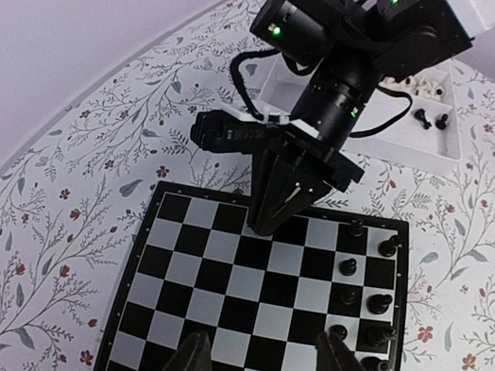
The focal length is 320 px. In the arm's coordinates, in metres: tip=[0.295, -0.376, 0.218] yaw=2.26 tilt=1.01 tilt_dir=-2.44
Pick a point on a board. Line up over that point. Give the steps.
Board: at (201, 273)
Where the gripper would land: (268, 359)
Gap right in the picture ≈ -0.064 m
Gap up in the picture ≈ 0.083 m
Picture right, in the arm's axes = (cos(yaw), sin(yaw)) = (cos(2.26), sin(2.26)) = (-0.636, 0.772)
Picture up, in the arm's axes = (-sin(yaw), cos(yaw)) = (-0.772, -0.636)
Move = gap right · picture right + gap up · picture up = -0.064 · (-0.636, 0.772) + 0.083 · (-0.772, -0.636) = (-0.023, -0.102) m
Target = tip + move = (0.295, -0.376) + (-0.023, -0.102) = (0.272, -0.478) m
Length of the move = √((-0.023)² + (-0.102)²) = 0.105 m
Lined up already (within 0.02 m)? 0.105 ≥ 0.02, so no
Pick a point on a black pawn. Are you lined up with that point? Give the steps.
Black pawn: at (377, 304)
Where the gripper would land: (268, 359)
Gap right in the picture ≈ 0.101 m
Gap up in the picture ≈ 0.045 m
Picture right, in the arm's axes = (cos(yaw), sin(yaw)) = (cos(2.26), sin(2.26)) = (-0.636, 0.772)
Picture up, in the arm's axes = (-sin(yaw), cos(yaw)) = (-0.772, -0.636)
Move = gap right · picture right + gap up · picture up = 0.101 · (-0.636, 0.772) + 0.045 · (-0.772, -0.636) = (-0.099, 0.049) m
Target = tip + move = (0.295, -0.376) + (-0.099, 0.049) = (0.196, -0.327) m
Length of the move = √((-0.099)² + 0.049²) = 0.110 m
Lined up (within 0.02 m)? 0.110 ≥ 0.02, so no
